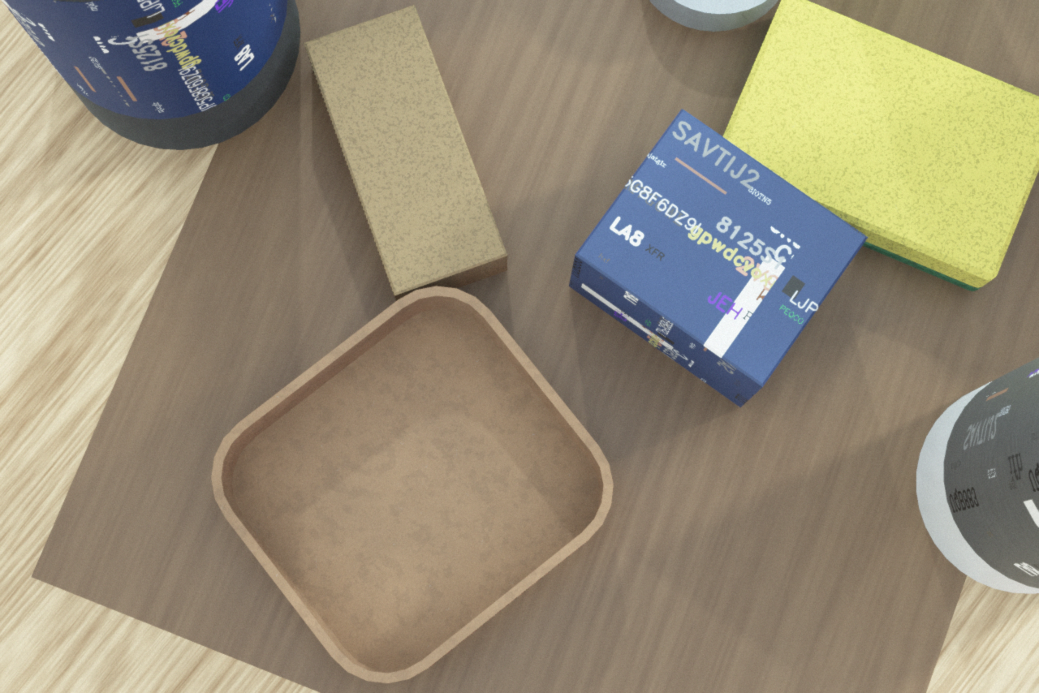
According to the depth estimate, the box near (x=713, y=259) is 589 mm from the camera.
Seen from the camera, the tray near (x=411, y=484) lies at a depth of 629 mm.
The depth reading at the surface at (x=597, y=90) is 656 mm.
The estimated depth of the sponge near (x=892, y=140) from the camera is 629 mm.
